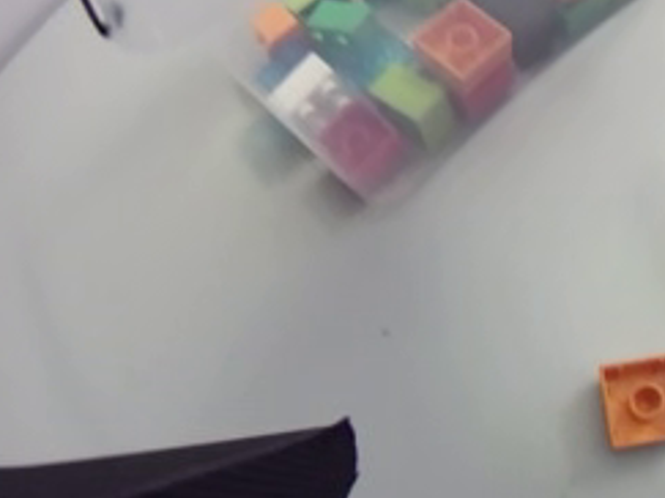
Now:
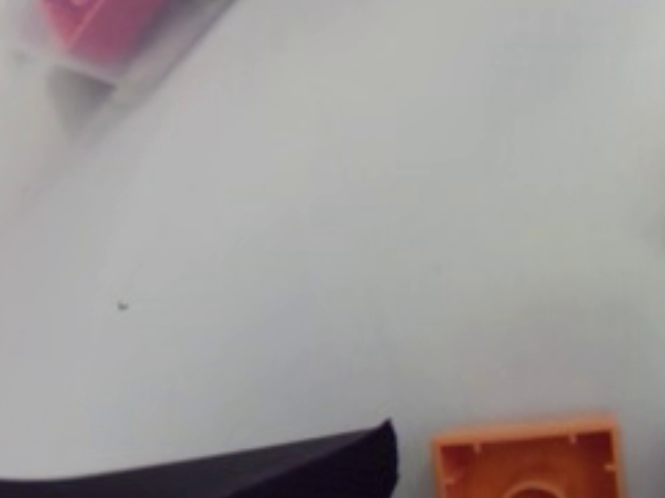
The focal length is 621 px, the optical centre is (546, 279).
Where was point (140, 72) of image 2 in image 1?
[385, 197]
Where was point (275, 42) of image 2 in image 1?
[475, 187]
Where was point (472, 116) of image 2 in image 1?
[592, 228]
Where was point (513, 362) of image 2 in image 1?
[622, 344]
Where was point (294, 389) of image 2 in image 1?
[505, 367]
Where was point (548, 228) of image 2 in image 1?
[634, 280]
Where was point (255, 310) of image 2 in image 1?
[480, 328]
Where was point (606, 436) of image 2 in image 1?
out of view
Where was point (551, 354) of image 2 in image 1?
[640, 339]
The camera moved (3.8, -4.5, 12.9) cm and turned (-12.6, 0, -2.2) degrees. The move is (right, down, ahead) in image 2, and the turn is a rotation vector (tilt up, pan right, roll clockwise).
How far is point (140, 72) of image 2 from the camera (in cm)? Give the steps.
In image 1: (385, 197)
Lens distortion: too large to triangulate
Depth by eye ≈ 13.4 cm
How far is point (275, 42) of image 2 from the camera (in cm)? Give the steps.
In image 1: (475, 187)
Lens distortion: too large to triangulate
Depth by eye ≈ 13.6 cm
